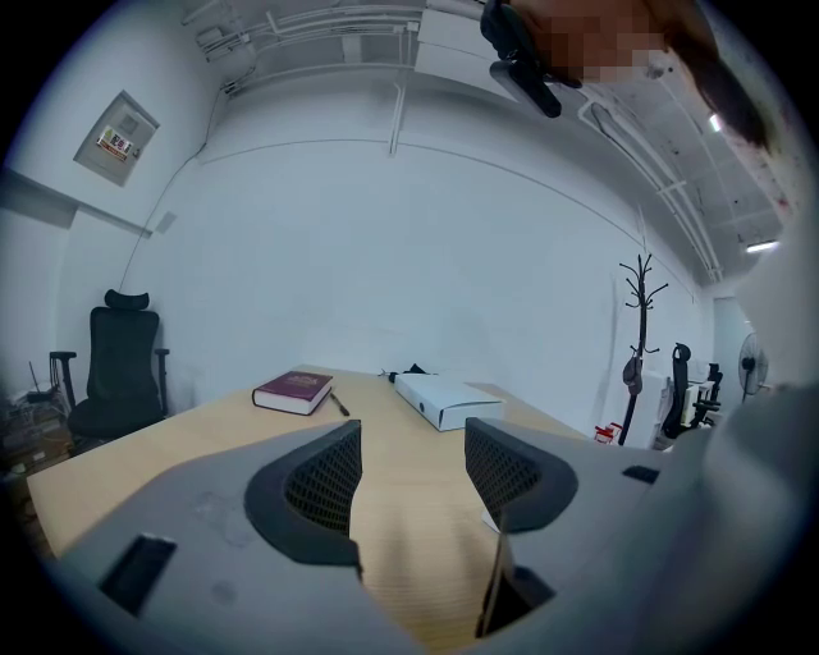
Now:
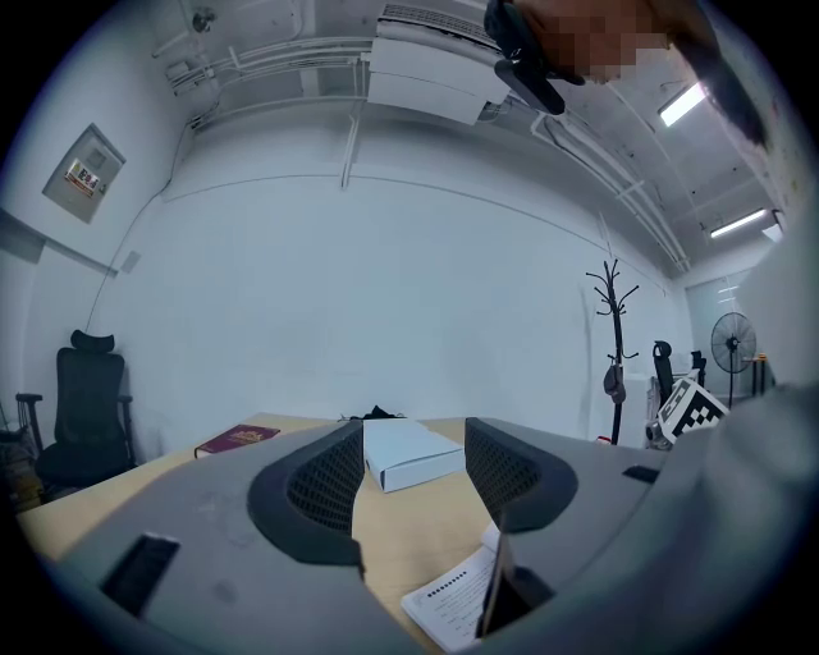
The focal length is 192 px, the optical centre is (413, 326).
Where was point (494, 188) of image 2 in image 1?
[538, 168]
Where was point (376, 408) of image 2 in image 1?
[415, 366]
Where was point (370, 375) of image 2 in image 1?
[411, 335]
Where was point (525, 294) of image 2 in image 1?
[560, 276]
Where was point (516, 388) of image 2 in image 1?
[542, 363]
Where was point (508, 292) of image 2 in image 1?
[545, 271]
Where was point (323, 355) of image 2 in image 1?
[368, 313]
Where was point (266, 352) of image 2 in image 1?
[313, 307]
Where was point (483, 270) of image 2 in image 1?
[523, 247]
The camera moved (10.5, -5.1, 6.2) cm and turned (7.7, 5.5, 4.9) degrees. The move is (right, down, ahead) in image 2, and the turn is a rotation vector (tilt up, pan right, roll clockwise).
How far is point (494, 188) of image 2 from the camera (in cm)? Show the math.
Match in image 1: (538, 168)
Lens distortion: too large to triangulate
Estimated depth ≈ 119.9 cm
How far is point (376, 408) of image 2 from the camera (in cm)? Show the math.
Match in image 1: (415, 366)
Lens distortion: small
Without the rotation = (415, 366) rotated by (-7.7, -5.5, -4.9) degrees = (401, 394)
Parallax in x = 401 − 376 = 25 px
Pixels from centre = 401 − 413 = -12 px
Depth = (focal length × move right − pixels from centre × move ahead) / parallax = (192 × 10.5 − (-12) × 6.2) / 25 = (2016 − (-74.4)) / 25 = 2090.4 / 25 = 83.6 cm
